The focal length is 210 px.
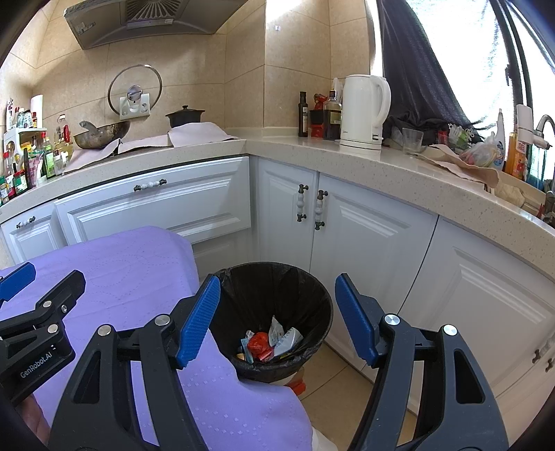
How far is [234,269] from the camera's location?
47.7 cm

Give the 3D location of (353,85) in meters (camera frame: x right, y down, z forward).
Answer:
(0.248, -0.460, 0.569)

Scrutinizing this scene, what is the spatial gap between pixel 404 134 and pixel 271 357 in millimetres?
783

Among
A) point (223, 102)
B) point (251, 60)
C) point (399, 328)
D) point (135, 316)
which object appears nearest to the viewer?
point (399, 328)

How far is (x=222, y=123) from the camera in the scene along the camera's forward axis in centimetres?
123.8

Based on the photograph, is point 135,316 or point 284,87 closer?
point 135,316

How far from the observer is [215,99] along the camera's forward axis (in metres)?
1.142

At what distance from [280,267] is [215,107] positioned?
1.150 metres

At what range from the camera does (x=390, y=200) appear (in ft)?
1.345

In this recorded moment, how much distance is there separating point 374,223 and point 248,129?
0.824 meters

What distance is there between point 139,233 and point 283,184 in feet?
1.565

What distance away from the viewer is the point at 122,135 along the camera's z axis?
0.710 metres

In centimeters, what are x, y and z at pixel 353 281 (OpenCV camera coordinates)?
(21.2, 16.0, 55.9)

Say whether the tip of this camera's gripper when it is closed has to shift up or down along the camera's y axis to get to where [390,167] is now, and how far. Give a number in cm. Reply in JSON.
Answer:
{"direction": "up", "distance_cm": 14.6}

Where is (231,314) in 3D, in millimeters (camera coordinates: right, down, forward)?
(-110, 210, 459)

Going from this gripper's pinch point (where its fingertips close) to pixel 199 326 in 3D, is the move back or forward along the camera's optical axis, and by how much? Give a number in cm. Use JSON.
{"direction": "back", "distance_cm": 4.9}

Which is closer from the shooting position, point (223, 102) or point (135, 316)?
point (135, 316)

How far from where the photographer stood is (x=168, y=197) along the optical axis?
0.679 m

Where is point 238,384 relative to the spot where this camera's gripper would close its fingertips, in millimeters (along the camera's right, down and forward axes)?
(-44, 137, 52)

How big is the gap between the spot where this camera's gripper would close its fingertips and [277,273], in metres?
0.372

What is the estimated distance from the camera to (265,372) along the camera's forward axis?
0.259 m

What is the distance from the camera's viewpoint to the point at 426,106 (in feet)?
2.253

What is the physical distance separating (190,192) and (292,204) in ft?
1.205

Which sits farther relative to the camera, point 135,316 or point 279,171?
point 279,171

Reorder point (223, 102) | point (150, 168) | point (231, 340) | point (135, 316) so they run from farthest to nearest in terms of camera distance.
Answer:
point (223, 102), point (150, 168), point (231, 340), point (135, 316)

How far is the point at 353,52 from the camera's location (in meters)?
0.814

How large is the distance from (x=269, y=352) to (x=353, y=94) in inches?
30.56
